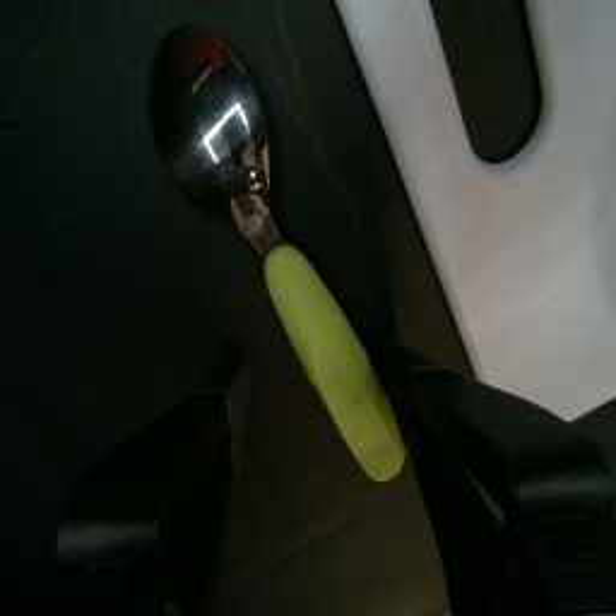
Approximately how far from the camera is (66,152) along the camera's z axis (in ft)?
0.355

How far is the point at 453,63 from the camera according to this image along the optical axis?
0.331 ft

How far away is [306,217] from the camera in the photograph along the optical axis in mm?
118

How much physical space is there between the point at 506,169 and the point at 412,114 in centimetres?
3.3

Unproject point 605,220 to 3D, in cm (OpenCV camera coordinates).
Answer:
(9.9, -2.2, 12.0)

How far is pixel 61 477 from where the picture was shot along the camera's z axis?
0.533ft

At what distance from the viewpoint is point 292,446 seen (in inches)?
6.20

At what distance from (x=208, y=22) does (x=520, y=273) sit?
0.114 m

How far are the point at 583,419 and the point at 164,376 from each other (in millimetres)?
174

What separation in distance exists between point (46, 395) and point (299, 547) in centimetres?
12.4

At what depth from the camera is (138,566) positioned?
0.229 feet

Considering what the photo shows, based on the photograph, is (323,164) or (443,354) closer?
(323,164)

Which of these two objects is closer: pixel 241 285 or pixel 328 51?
pixel 328 51

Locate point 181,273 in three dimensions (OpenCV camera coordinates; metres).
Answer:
(-0.040, -0.009, 0.124)

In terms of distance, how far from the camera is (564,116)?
0.351 ft

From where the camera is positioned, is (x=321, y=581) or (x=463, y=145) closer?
(x=463, y=145)

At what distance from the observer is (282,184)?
0.372ft

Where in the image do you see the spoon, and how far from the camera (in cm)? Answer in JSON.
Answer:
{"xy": [287, 287], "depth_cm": 11.5}
